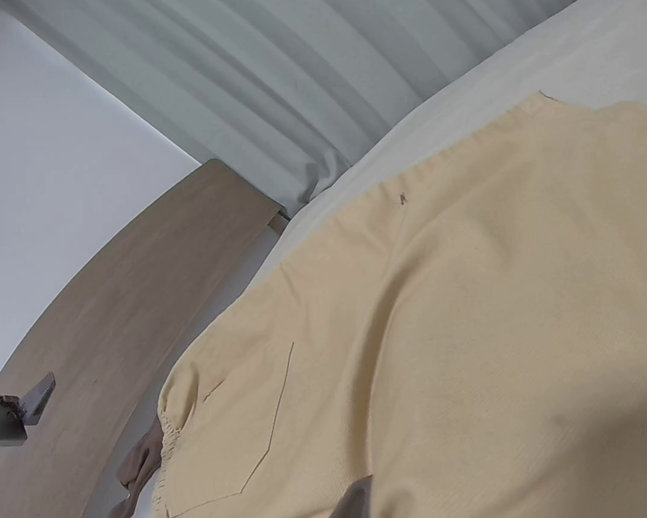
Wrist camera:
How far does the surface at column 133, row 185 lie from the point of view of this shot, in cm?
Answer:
About 120.4cm
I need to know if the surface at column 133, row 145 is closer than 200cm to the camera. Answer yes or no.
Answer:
Yes
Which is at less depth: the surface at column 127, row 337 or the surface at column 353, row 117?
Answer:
The surface at column 127, row 337
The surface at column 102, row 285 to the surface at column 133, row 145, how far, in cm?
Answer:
About 68.0cm
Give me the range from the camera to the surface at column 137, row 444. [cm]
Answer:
About 45.8cm
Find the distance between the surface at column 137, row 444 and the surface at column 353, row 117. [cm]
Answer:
About 115.7cm
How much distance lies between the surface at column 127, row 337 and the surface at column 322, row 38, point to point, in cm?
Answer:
About 110.4cm
